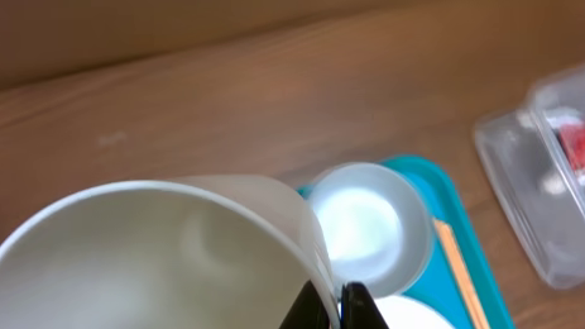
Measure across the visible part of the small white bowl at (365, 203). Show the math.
True size ≈ 12.0 cm
Edge pixels: (354, 163), (397, 292)
Apparent size = √((397 - 354)² + (292 - 163)²) = 136 px
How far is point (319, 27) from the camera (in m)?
0.47
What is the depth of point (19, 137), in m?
0.39
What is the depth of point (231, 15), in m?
0.42
